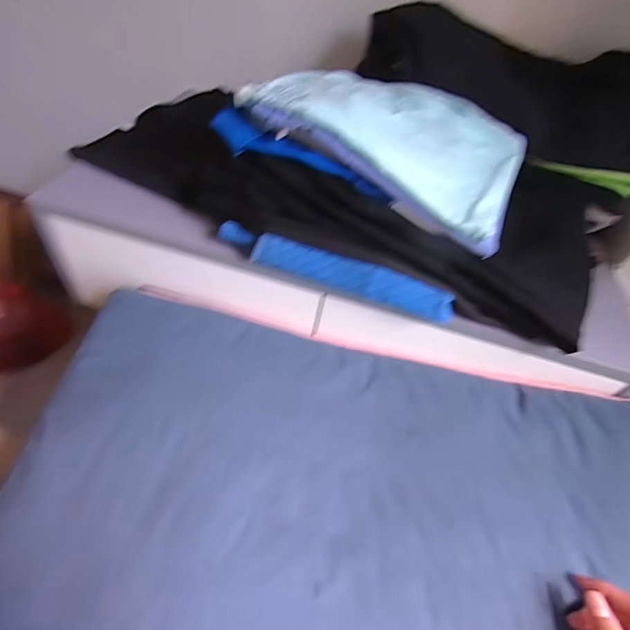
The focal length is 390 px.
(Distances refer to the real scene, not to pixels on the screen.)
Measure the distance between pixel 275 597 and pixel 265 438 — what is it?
142mm

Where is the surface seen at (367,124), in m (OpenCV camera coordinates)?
(0.055, -0.199, 0.403)

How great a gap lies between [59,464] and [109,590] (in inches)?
5.34

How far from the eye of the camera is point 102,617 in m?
0.321

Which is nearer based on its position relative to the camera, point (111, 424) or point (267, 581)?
point (267, 581)

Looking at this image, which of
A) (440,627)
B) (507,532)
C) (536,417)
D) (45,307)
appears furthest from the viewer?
(45,307)

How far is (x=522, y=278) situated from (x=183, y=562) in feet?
1.446

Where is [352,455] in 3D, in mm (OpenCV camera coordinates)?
(42, 156, 430)

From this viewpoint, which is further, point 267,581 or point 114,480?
point 114,480

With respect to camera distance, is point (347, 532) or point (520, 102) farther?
point (520, 102)

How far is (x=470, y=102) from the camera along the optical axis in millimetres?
539

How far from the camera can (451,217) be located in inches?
16.08

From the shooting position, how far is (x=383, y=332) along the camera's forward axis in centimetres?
49.2

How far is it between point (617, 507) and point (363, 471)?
0.254m

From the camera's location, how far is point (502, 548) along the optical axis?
372 mm

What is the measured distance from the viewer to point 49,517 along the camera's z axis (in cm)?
36.6

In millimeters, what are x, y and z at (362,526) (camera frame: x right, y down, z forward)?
(47, 209, 383)

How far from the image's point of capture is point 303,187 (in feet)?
1.438

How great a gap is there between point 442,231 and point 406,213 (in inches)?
1.71

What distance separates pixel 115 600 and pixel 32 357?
1079mm

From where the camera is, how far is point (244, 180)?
0.458 metres

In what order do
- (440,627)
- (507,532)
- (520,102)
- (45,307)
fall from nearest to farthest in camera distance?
(440,627) → (507,532) → (520,102) → (45,307)

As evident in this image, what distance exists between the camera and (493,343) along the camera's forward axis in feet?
1.527
